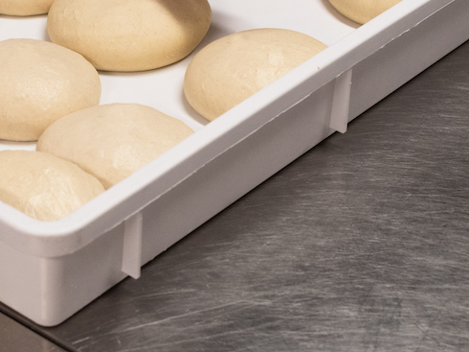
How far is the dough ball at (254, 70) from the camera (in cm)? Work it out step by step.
Edges: (189, 105), (303, 34)
Real size: about 9.6 cm
Size in the image = sqrt((303 - 189)^2 + (105 - 34)^2) = 134 px
Focal length: about 2190 px
Distance from the camera = focal length * real size / size in the image = 2190 * 9.6 / 134 = 156.9 cm
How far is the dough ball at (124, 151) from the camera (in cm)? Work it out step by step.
Edges: (36, 148), (192, 130)
Real size: about 10.8 cm
Size in the image = sqrt((192 - 36)^2 + (148 - 130)^2) = 157 px
Distance from the camera = focal length * real size / size in the image = 2190 * 10.8 / 157 = 150.6 cm
